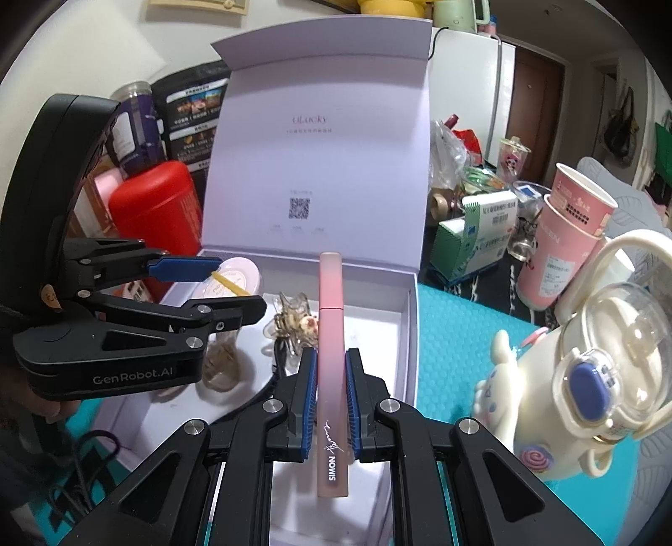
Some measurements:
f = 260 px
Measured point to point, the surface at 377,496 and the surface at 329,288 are 151 mm apart.
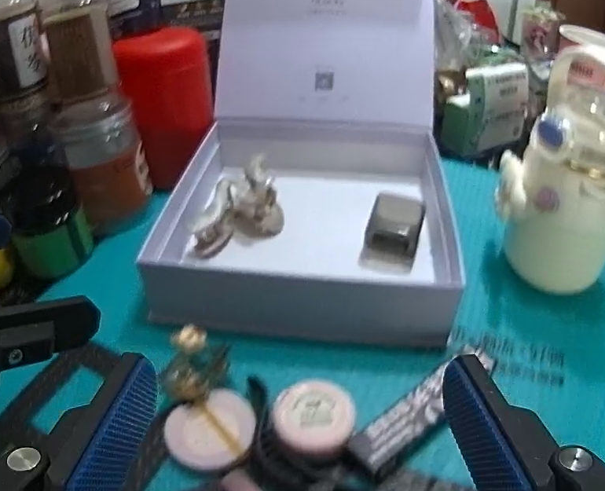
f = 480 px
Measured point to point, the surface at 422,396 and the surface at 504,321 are 112 mm apart.
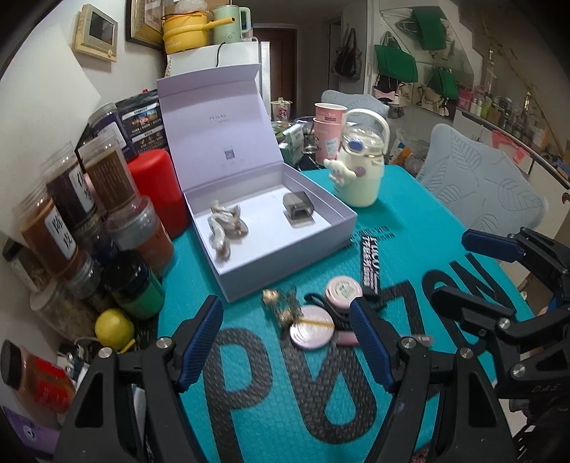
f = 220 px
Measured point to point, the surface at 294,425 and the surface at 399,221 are 397 mm apart.
